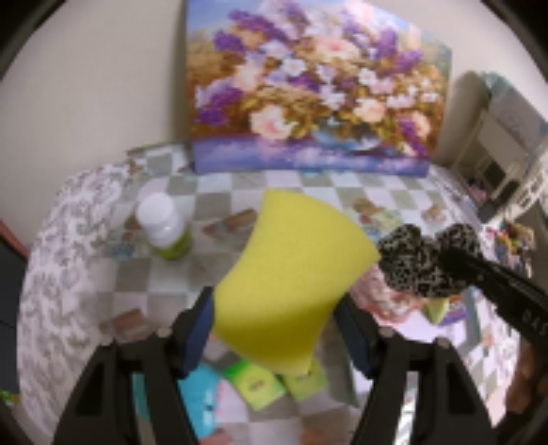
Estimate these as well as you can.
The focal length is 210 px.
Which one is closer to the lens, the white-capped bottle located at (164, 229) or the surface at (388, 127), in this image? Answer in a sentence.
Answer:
When the white-capped bottle located at (164, 229) and the surface at (388, 127) are compared by distance to the camera, the closer is the white-capped bottle located at (164, 229).
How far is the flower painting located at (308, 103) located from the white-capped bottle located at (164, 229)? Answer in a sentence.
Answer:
The distance from the flower painting located at (308, 103) to the white-capped bottle located at (164, 229) is 13 inches.
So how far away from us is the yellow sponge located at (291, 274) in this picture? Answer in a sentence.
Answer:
From the viewpoint of this photo, the yellow sponge located at (291, 274) is 4 inches away.
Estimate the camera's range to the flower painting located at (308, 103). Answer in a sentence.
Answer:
The scene depth at the flower painting located at (308, 103) is 13 inches.
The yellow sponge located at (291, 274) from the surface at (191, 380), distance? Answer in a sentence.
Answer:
A straight line from the yellow sponge located at (291, 274) to the surface at (191, 380) would be 6 inches long.
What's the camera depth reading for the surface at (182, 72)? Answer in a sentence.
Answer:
The distance between the lens and the surface at (182, 72) is 12 inches.
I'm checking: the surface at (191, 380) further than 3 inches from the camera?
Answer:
yes
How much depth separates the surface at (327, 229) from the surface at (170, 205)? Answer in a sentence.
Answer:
The surface at (170, 205) is farther from the camera than the surface at (327, 229) by 4 inches.
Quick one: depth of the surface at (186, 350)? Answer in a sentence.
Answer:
Measured from the camera, the surface at (186, 350) is 3 inches away.
